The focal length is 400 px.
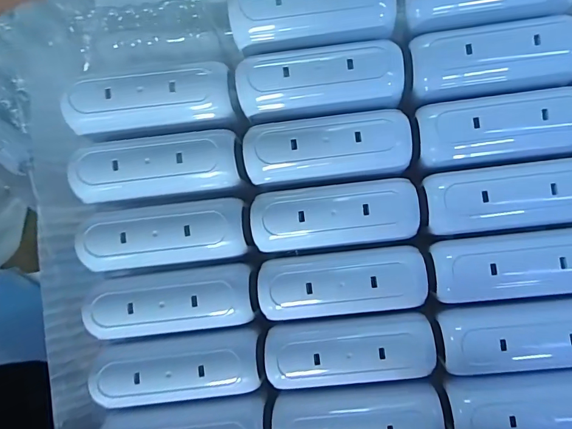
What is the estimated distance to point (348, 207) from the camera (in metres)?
0.175

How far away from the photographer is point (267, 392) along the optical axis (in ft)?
0.621

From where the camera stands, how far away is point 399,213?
0.174 meters

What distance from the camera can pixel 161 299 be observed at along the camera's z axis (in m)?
0.185

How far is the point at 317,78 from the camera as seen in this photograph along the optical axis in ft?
0.599

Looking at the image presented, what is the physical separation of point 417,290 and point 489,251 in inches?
1.57

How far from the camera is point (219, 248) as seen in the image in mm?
185

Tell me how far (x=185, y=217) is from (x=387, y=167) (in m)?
0.093

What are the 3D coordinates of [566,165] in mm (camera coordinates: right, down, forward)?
(124, -22, 167)

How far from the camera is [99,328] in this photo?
0.624ft

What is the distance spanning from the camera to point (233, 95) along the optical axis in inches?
7.40

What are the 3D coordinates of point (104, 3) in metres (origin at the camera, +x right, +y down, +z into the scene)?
(-0.095, -0.111, 0.222)

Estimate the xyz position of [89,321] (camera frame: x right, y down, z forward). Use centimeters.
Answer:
(-8.7, 4.8, 19.0)

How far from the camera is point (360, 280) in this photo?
6.86 inches

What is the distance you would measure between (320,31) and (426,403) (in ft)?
0.578

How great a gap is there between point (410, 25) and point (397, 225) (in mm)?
93

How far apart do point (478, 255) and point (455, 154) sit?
48mm

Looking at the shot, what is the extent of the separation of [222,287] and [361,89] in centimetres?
11.1
